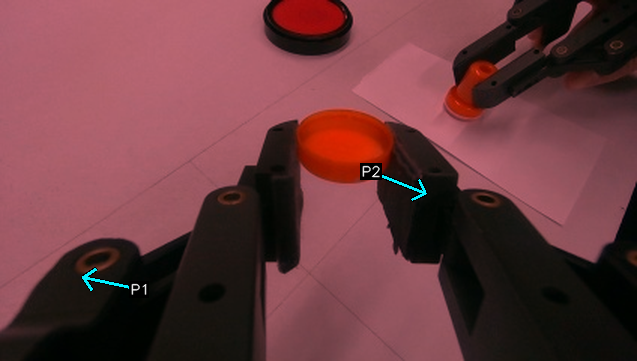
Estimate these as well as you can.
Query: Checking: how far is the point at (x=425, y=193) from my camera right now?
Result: Approximately 8.2cm.
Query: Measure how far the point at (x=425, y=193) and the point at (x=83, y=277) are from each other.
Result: It's about 7.3cm.
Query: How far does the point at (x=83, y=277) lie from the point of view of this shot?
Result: Roughly 5.4cm from the viewpoint.
